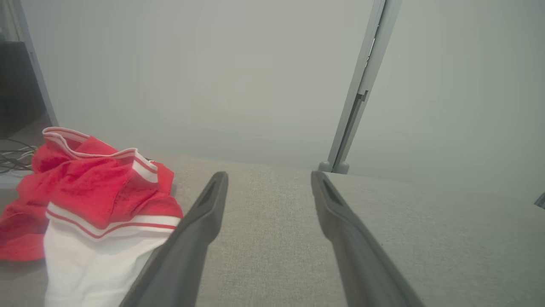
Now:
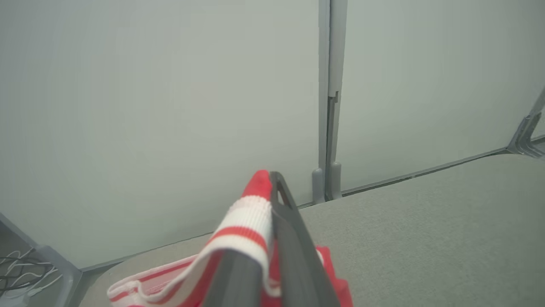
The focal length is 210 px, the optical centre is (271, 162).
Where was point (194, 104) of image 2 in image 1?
[242, 54]
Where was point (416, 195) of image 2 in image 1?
[410, 188]
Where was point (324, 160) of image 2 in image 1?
[335, 156]
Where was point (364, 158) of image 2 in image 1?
[372, 170]
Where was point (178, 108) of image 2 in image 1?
[227, 53]
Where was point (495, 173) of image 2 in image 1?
[494, 200]
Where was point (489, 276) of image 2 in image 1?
[460, 253]
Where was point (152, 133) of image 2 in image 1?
[197, 67]
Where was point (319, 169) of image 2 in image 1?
[327, 162]
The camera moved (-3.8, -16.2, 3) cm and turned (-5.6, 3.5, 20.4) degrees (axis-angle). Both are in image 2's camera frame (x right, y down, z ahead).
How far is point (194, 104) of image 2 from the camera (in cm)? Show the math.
Match in image 1: (242, 54)
Lens distortion: small
With the camera's turn undone = (242, 54) rotated by (5.6, -3.5, -20.4) degrees = (185, 46)
Disparity in y = 46 − 104 = -58 px
Pixels from centre = 46 − 162 = -116 px
Depth = (focal length × move down − pixels from centre × move ahead) / disparity = (210 × (-16.2) − (-116) × 3) / (-58) = (-3402 − (-348)) / (-58) = -3054 / (-58) = 52.7 cm
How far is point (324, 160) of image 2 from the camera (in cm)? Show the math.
Match in image 1: (335, 156)
Lens distortion: small
With the camera's turn undone = (335, 156) rotated by (5.6, -3.5, -20.4) degrees = (313, 116)
Disparity in y = 116 − 160 = -44 px
Pixels from centre = 116 − 162 = -46 px
Depth = (focal length × move down − pixels from centre × move ahead) / disparity = (210 × (-16.2) − (-46) × 3) / (-44) = (-3402 − (-138)) / (-44) = -3264 / (-44) = 74.2 cm
